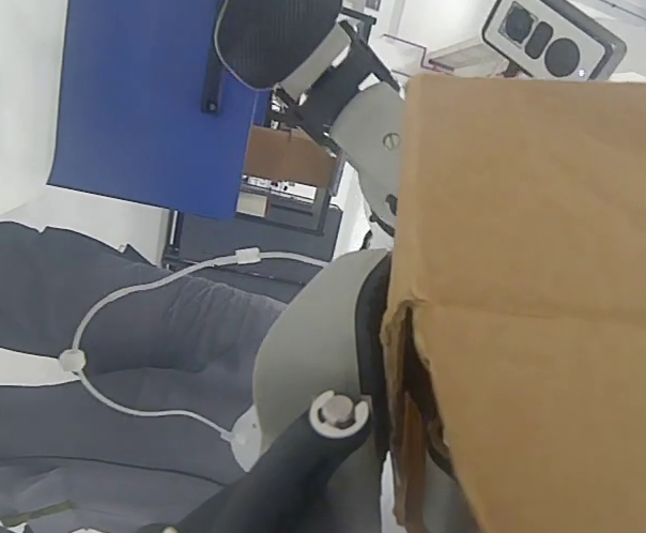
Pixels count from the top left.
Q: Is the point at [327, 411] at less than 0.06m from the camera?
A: no
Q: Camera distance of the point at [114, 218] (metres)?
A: 3.057
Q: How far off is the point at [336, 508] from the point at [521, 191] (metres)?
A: 0.068
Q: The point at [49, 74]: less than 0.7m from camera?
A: yes
